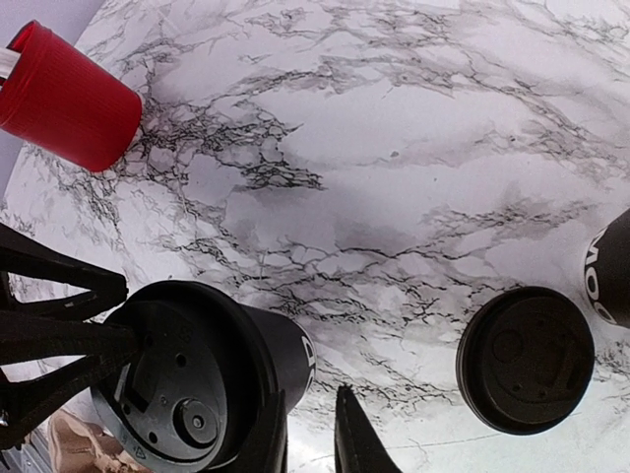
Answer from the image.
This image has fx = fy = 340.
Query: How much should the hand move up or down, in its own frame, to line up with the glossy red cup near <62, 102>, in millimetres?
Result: 90 mm up.
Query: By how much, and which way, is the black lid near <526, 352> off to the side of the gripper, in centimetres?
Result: 11.9 cm right.
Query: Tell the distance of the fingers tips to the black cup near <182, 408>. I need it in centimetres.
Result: Approximately 4.9 cm.
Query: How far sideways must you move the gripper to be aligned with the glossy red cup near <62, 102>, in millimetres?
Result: 219 mm left.
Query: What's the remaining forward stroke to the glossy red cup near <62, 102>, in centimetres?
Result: Approximately 20.1 cm.
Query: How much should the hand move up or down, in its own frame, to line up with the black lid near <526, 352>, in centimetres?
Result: 3.7 cm down.
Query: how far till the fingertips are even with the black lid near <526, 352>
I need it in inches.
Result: Approximately 1.8 in.
